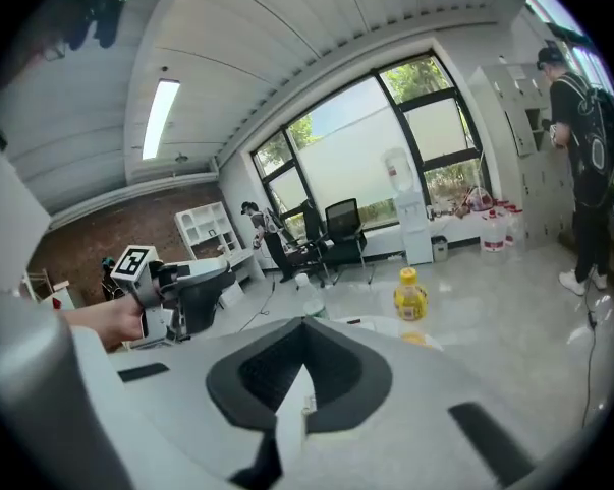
Q1. Order the spot at 289,270 and the spot at 365,163 by distance to the camera: which is closest?
A1. spot at 365,163

Q2. Straight-line distance, the spot at 365,163 to the spot at 173,255 in feet? Leave out the unit.
A2. 12.1

Q3. What's the camera depth reading for the spot at 182,160 in feet? Leave out the unit.
A3. 5.8

Q4. How far away from the viewer does the spot at 307,136 sit in feet? Leave out the unit.
A4. 7.5

Q5. What's the camera depth reading for the spot at 161,246 in feet? Leave out the unit.
A5. 7.1

Q6. For this image, determine the depth of the spot at 173,255. Use feet. Leave out the unit.
A6. 7.6

Q7. Work out how far the spot at 269,199 is from the camera's viewpoint. Use feet. Leave out the unit.
A7. 10.1

